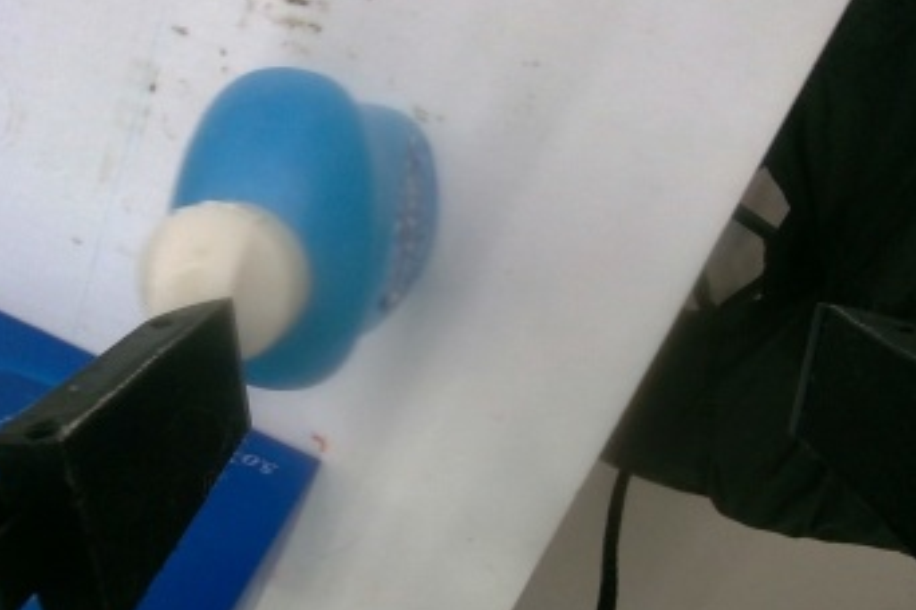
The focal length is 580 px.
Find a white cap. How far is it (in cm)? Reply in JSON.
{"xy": [220, 250], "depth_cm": 11.2}
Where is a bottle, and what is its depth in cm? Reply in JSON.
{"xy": [295, 228], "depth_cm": 13.1}
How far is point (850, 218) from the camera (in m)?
0.396
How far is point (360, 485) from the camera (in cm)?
33.7
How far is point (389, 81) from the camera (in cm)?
28.7
